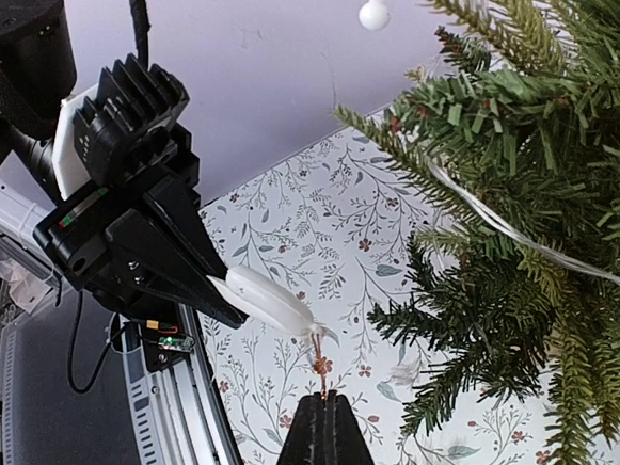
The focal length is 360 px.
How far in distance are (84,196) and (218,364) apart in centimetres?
33.2

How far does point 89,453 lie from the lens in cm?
39.5

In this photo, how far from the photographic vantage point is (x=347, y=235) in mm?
484

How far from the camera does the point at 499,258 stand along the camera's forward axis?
0.140m

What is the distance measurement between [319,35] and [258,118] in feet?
0.590

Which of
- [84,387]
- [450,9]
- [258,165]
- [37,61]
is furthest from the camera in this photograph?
[258,165]

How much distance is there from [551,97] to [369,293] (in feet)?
1.176

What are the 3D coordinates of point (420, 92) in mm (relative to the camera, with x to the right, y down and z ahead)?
(31, -39, 93)

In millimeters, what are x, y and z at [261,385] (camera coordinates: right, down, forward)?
(-56, 178, 396)

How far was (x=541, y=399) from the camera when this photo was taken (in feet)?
0.939

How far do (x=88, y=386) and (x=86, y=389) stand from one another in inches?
2.02

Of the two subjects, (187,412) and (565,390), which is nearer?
(565,390)

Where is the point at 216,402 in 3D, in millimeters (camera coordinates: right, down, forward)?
(-114, 206, 399)

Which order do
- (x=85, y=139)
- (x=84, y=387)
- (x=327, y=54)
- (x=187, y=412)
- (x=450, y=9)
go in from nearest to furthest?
(x=450, y=9) → (x=85, y=139) → (x=187, y=412) → (x=84, y=387) → (x=327, y=54)

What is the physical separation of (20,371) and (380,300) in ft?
2.299

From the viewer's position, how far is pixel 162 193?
166mm

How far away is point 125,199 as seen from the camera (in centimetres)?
15.9

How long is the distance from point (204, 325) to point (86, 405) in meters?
0.247

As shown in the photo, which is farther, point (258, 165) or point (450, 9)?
point (258, 165)

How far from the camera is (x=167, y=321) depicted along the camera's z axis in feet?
1.576

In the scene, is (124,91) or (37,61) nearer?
(124,91)

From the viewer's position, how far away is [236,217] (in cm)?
57.4

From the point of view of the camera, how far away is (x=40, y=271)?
0.591 meters
